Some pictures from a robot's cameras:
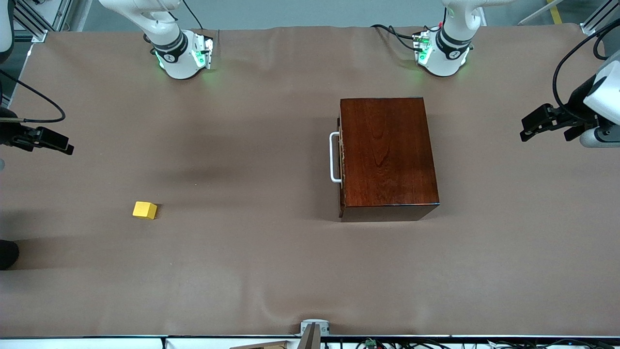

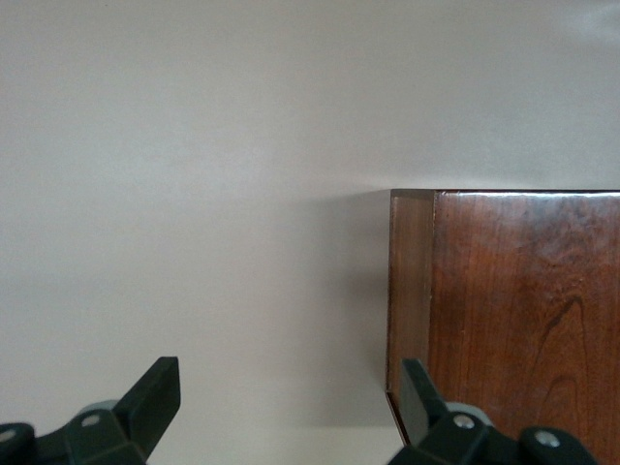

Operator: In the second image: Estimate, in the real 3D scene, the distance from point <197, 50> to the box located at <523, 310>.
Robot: 563 mm
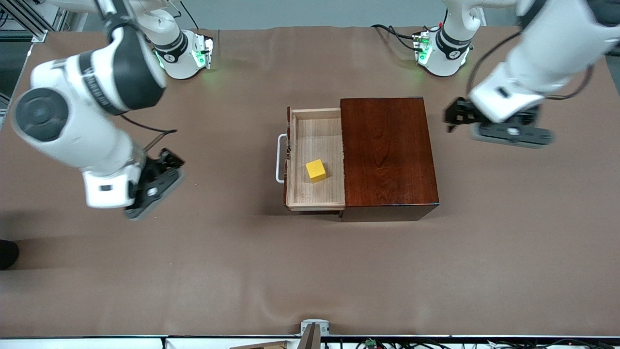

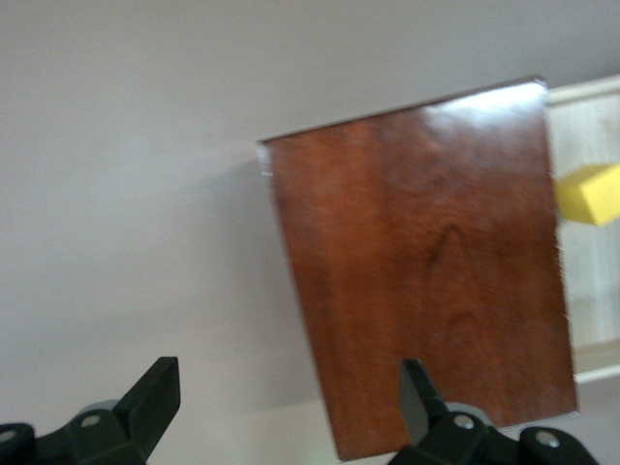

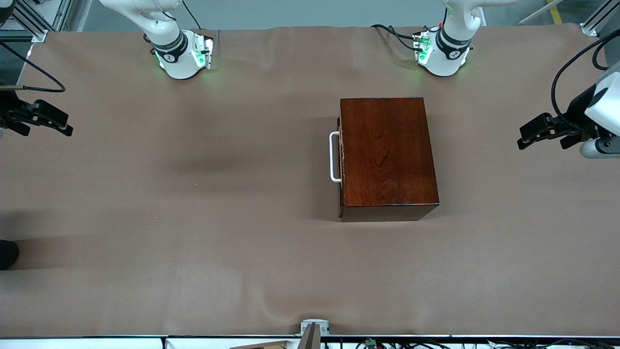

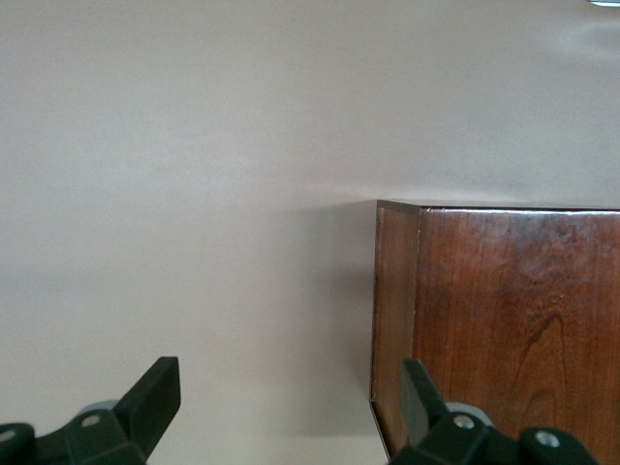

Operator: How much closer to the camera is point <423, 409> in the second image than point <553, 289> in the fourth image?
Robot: 245 mm
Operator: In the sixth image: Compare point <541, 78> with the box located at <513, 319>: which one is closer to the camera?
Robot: the box located at <513, 319>
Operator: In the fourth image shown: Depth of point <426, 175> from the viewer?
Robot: 341 mm
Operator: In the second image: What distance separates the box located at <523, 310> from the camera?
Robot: 400 mm
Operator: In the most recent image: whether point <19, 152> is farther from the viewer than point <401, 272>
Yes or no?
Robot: yes
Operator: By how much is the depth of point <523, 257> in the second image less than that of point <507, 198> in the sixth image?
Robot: 210 mm
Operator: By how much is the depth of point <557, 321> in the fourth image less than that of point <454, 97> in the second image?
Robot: 208 mm
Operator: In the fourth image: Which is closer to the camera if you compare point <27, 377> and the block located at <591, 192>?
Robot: the block located at <591, 192>
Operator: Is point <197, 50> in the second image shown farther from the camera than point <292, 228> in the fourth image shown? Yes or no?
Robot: yes
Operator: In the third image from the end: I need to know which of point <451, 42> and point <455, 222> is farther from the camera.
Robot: point <451, 42>
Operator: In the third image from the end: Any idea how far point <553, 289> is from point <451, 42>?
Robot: 357 mm
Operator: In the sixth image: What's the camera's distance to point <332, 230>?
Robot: 598 mm
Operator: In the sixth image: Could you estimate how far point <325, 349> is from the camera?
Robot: 623 mm
